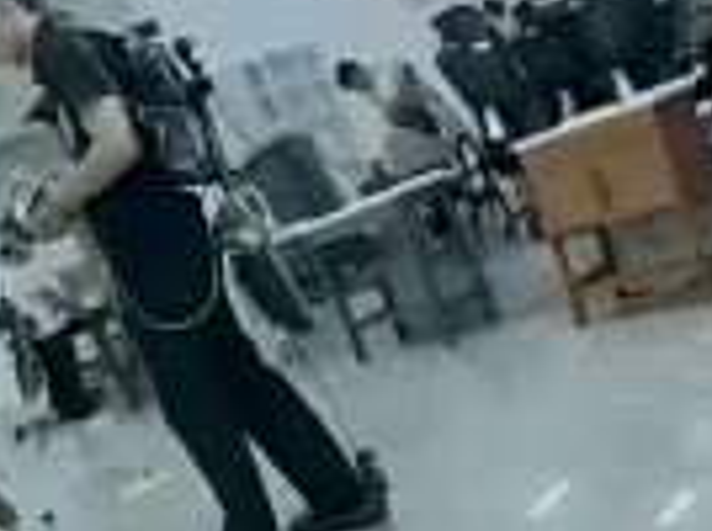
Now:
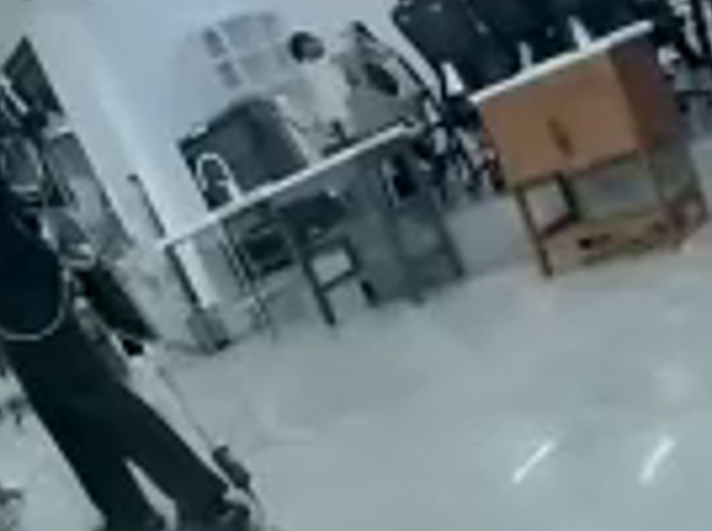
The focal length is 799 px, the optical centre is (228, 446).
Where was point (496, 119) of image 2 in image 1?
[537, 167]
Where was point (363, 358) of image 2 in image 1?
[395, 399]
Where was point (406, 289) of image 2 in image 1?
[440, 332]
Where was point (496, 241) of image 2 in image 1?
[532, 288]
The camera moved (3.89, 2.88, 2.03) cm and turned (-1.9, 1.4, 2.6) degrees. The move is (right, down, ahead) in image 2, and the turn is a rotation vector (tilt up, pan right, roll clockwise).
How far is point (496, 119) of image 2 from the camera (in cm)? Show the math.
Same point in image 1: (537, 167)
Lens distortion: too large to triangulate
Estimated depth: about 275.5 cm
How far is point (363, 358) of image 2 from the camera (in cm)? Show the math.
Same point in image 1: (395, 399)
Lens distortion: small
Corrected for the turn = (395, 399) rotated by (1.9, -1.4, -2.6) degrees = (372, 366)
Shift in x = 372 - 363 = 9 px, too small to triangulate
Estimated depth: about 312.0 cm
